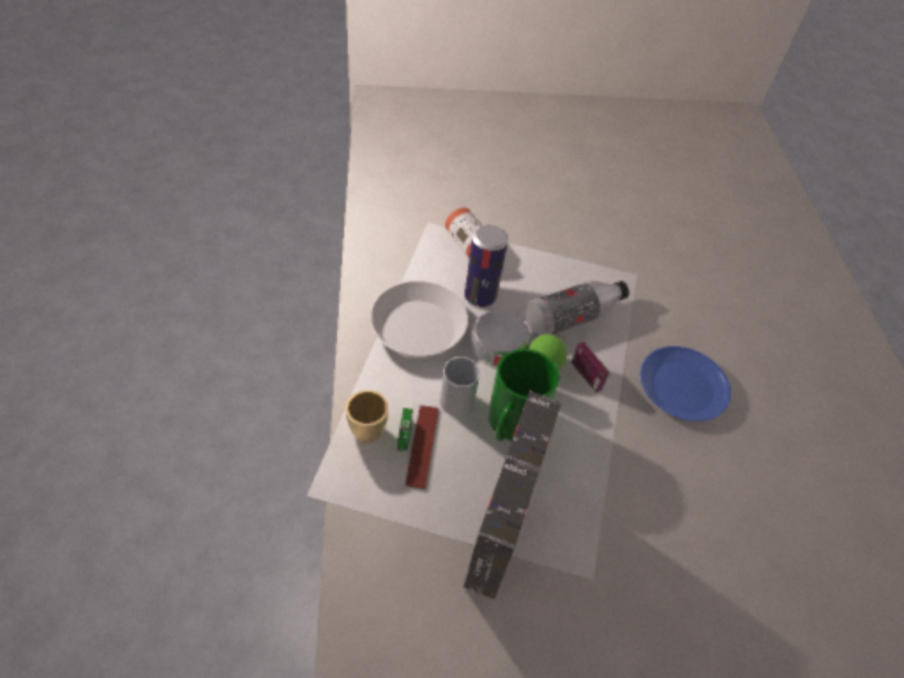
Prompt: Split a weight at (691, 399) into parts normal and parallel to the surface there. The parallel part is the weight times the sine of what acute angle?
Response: ~0 degrees

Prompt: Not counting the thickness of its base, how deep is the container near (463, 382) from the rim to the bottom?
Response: ~0.068 meters

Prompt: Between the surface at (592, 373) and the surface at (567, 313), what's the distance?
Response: ~0.100 meters

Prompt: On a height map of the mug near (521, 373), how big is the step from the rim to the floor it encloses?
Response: ~0.101 meters

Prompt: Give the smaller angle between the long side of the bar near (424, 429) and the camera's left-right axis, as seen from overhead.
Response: ~83 degrees

